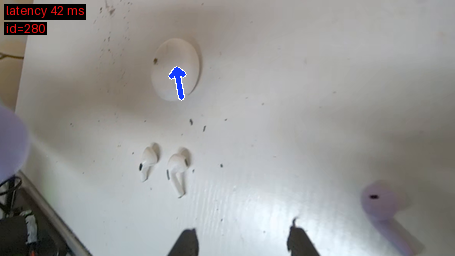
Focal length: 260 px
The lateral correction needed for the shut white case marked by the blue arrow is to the left.
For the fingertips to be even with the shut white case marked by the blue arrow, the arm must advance 13.1 cm.
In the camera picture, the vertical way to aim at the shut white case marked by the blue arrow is up.
